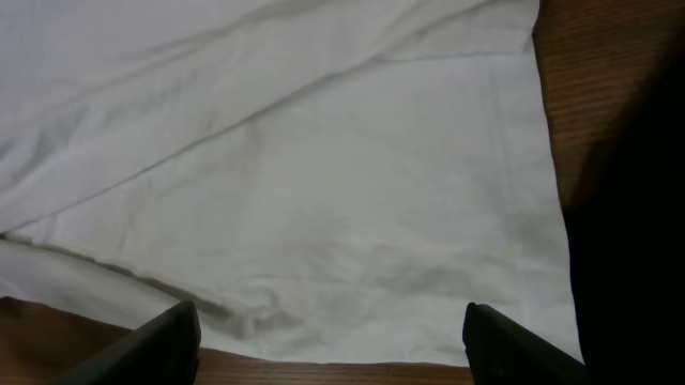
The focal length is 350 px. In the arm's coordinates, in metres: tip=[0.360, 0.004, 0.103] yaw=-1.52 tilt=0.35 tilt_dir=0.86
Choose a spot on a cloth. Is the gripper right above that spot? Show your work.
Cloth: pixel (276, 151)
Spot straight below the gripper: (390, 215)
Offset right in the image ~ -0.072 m
Offset up in the image ~ 0.035 m
Image right, in the arm's axes = (cos(yaw), sin(yaw)) = (cos(-1.52), sin(-1.52)) = (0.051, -0.999)
Image up, in the arm's axes = (-sin(yaw), cos(yaw)) = (0.999, 0.051)
Move = offset right * image right + offset up * image up = -0.072 * (0.051, -0.999) + 0.035 * (0.999, 0.051) = (0.031, 0.074) m
Target = tip + move = (0.360, 0.004) + (0.031, 0.074) = (0.391, 0.078) m
Length of the move = sqrt(0.031**2 + 0.074**2) = 0.080 m
Lined up (within 0.02 m)? 0.080 >= 0.02, so no
